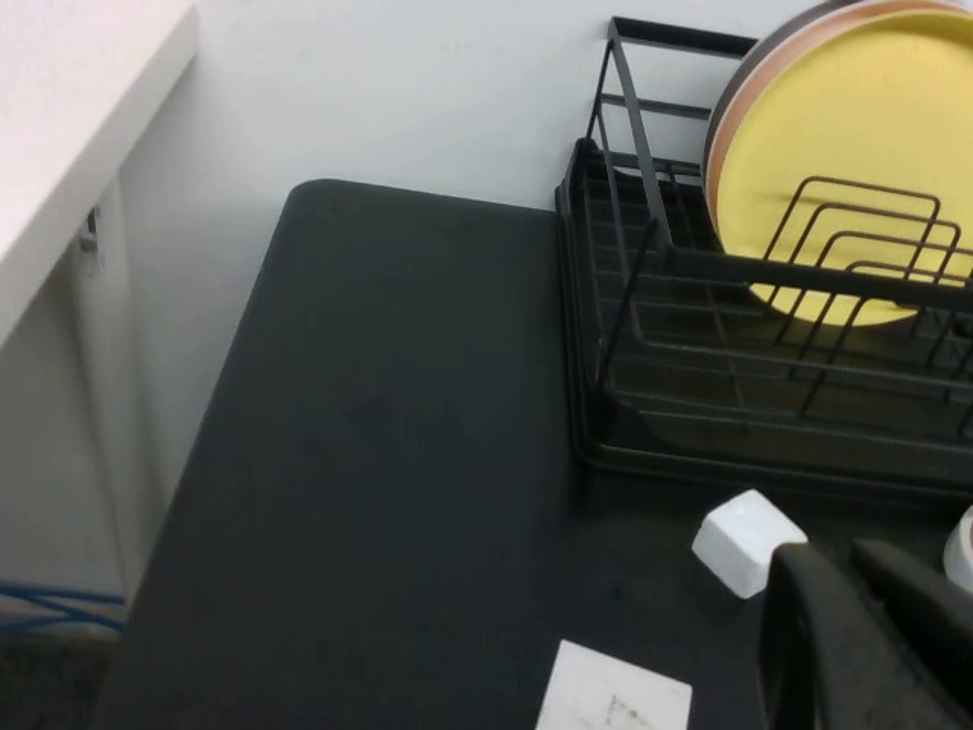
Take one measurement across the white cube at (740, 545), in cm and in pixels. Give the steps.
Physical span ≈ 4.3 cm
Endpoints: (714, 574), (776, 507)
Span in pixels = √((776 - 714)² + (574 - 507)²) = 91 px
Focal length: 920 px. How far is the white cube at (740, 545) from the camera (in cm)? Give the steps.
Depth = focal length · physical span / span in pixels = 920 · 4.3 / 91 = 43.5 cm
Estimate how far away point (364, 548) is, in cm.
42.6
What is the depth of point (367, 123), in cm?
69.9
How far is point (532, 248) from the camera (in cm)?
66.3
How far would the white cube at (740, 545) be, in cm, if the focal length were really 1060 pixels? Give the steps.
Depth = focal length · physical span / span in pixels = 1060 · 4.3 / 91 = 50.1 cm
